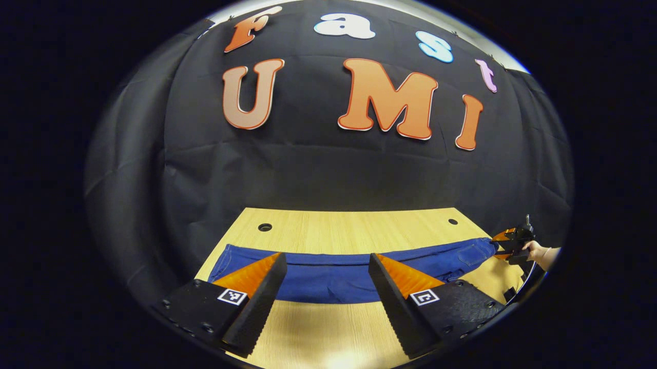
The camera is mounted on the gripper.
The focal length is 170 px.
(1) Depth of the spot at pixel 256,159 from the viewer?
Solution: 0.268 meters
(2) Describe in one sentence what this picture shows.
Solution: A fisheye view shows a pair of trousers made of dark blue fabric laid across a light wooden table, with black and orange gripper jaws in the foreground, a hand with another gripper at the right, and a black curtain behind bearing letters that spell "Fast UMI".
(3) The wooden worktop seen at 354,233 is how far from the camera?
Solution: 0.272 meters
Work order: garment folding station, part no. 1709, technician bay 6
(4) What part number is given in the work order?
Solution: Part no. 1709
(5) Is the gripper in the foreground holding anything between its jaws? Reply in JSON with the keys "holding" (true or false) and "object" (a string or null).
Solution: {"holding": false, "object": null}
